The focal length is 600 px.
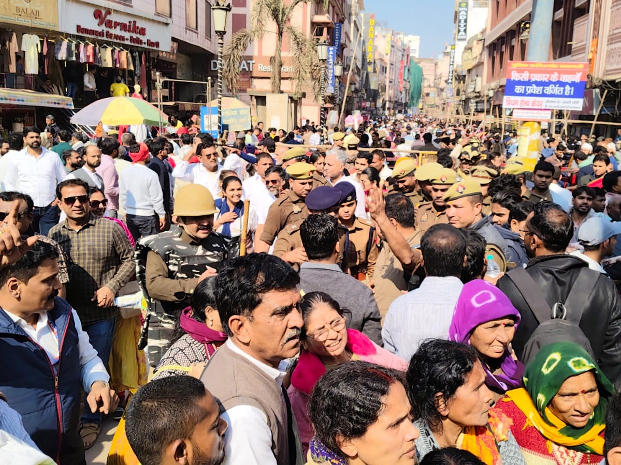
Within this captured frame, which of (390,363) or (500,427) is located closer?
(500,427)

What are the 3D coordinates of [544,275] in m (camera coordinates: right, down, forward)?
(1.30, 0.24, 3.31)

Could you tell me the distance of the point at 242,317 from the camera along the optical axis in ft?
7.60

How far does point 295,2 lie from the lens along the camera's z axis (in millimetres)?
26371

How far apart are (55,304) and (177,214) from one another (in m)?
1.11

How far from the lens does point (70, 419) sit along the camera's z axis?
315cm

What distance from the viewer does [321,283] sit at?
11.5 ft

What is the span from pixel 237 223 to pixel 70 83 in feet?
70.5

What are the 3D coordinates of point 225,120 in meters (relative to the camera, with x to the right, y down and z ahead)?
(-1.87, -2.46, 13.14)

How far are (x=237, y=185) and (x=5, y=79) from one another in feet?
62.3

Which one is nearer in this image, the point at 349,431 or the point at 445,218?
the point at 349,431

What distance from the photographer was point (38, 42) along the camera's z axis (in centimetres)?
2142

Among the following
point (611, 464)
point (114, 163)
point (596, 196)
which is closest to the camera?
point (611, 464)

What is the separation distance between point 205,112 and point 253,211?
917 cm

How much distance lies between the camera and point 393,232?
4.08 meters

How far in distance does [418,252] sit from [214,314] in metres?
1.87

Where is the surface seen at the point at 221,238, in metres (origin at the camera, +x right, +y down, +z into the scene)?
(-0.66, 0.04, 4.51)

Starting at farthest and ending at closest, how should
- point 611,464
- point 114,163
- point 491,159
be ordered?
1. point 491,159
2. point 114,163
3. point 611,464

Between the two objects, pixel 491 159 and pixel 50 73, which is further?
pixel 50 73

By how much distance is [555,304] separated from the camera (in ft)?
10.2

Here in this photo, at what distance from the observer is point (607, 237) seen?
4481mm

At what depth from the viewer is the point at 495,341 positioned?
2.81 metres

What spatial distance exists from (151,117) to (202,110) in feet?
16.4
